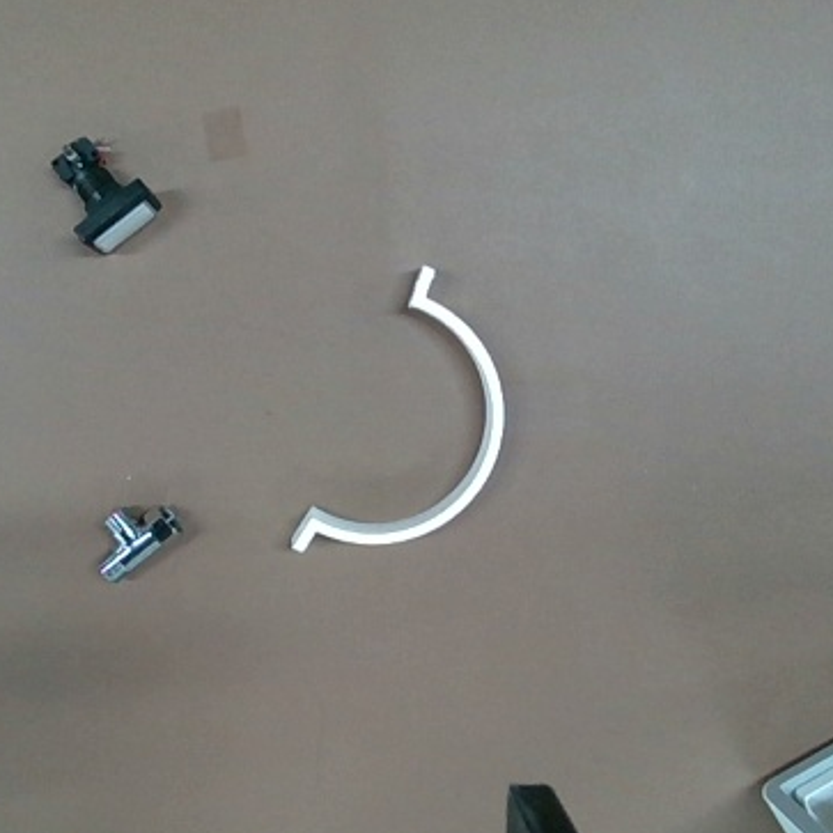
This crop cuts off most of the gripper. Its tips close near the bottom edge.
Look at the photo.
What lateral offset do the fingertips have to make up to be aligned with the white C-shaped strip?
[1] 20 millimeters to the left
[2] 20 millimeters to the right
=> 2
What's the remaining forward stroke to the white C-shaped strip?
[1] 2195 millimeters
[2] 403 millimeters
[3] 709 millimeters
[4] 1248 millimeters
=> 2
